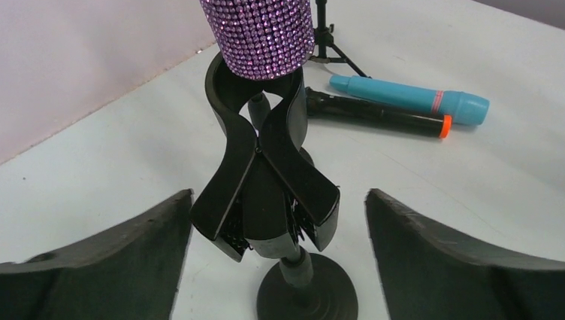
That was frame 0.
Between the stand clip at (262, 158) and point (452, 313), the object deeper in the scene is the stand clip at (262, 158).
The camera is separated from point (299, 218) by 11.4 centimeters.
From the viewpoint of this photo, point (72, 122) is 59.7 centimeters away.
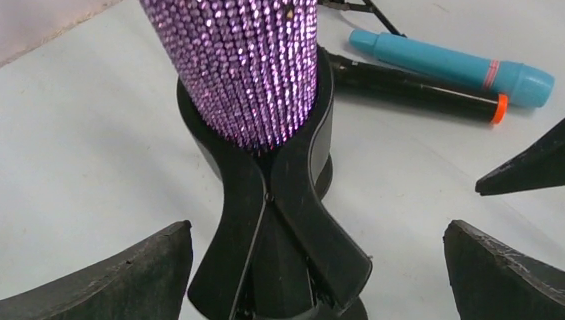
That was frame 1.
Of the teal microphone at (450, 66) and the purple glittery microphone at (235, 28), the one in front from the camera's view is the purple glittery microphone.
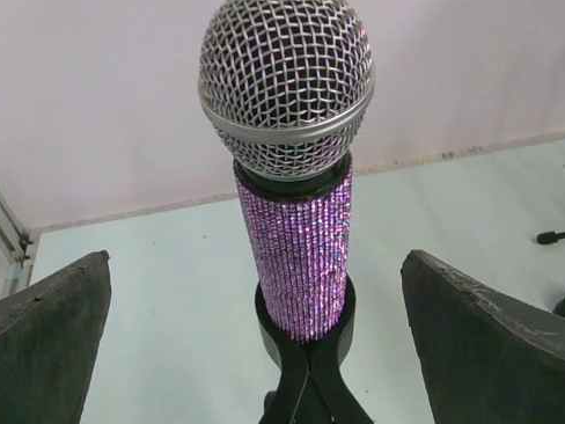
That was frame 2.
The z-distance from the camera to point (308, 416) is 21.2 centimeters.
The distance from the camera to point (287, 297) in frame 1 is 11.6 centimeters.
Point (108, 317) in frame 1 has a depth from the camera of 9.4 centimeters.
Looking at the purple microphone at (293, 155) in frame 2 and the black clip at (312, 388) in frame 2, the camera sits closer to the purple microphone.
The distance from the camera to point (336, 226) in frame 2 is 17.8 centimeters.
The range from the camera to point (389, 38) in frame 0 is 61.7 centimeters.
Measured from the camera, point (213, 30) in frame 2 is 13.3 centimeters away.
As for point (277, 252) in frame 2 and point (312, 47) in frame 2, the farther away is point (277, 252) in frame 2.
